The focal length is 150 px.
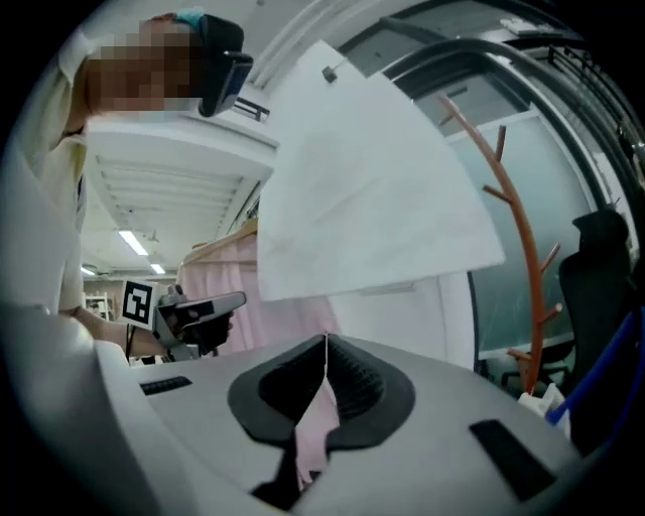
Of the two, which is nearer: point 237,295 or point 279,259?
point 237,295

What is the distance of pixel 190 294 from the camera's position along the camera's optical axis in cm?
29.6

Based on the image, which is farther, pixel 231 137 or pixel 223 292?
pixel 231 137

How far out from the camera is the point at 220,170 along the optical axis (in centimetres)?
112.6

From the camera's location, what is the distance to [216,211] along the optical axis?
2.110 m

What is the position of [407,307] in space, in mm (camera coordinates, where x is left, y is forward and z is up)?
(-309, 532, -181)

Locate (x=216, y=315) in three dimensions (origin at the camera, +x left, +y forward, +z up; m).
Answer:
(0.164, 0.189, -0.082)

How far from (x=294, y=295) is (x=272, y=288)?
0.086 m

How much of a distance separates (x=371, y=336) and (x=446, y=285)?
1.266ft

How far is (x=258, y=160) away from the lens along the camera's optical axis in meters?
1.168

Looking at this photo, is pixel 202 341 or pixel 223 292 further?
pixel 223 292

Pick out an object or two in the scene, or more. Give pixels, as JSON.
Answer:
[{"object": "orange coat stand", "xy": [530, 256]}]

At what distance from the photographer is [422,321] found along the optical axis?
486 mm

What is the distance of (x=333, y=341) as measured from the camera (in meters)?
0.100

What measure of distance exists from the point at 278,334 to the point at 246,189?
1.857 meters

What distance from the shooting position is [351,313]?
2.344ft

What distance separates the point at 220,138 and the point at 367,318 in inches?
67.44

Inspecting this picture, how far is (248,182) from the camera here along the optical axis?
1.591 metres
